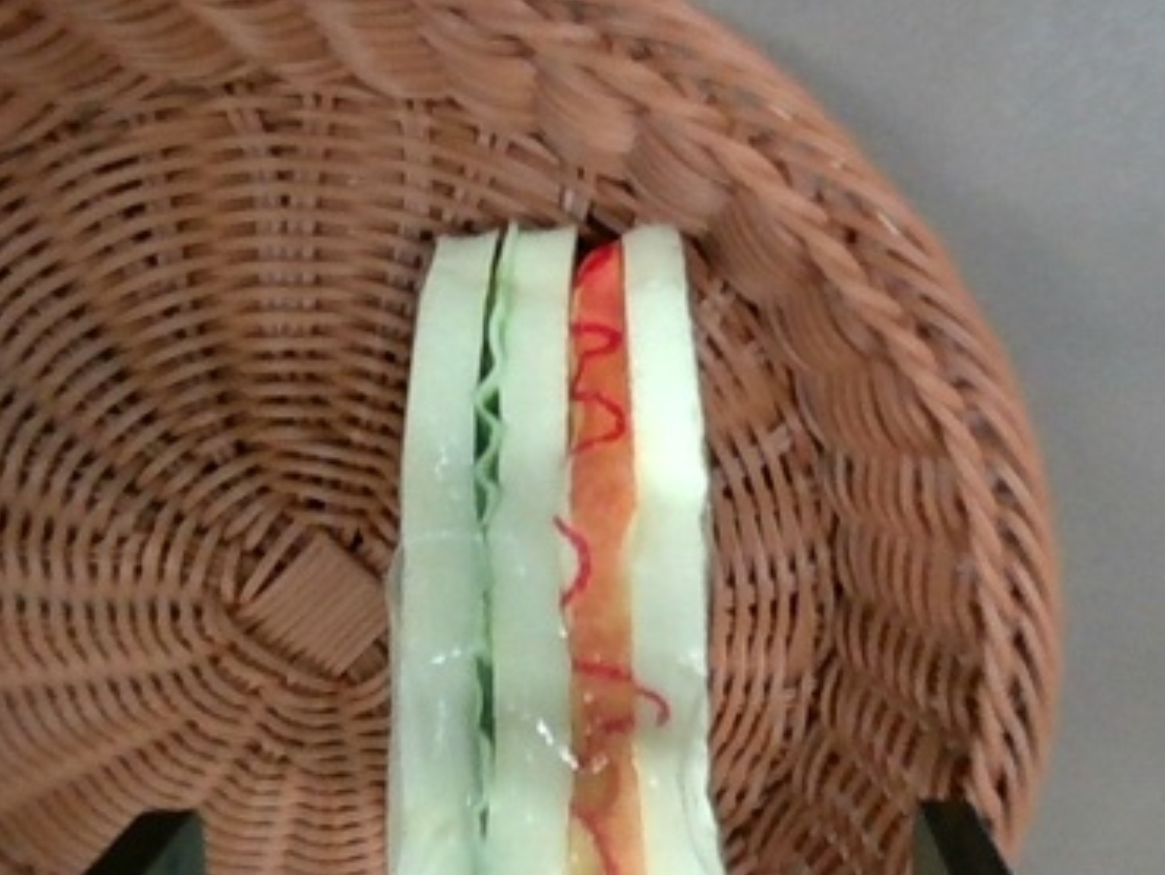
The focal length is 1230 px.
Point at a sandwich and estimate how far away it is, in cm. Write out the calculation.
Position in the image: (560, 668)
Edges: (393, 666), (708, 666)
Span in the image = 708 − 393 = 315 px
Real span ≈ 5.1 cm
Depth = focal length × real span ÷ span in the image = 1230 × 5.1 ÷ 315 = 19.9 cm
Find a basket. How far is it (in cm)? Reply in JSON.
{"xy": [89, 380], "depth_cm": 24.2}
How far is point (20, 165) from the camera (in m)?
0.23
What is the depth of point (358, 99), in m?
0.23
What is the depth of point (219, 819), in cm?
27.0
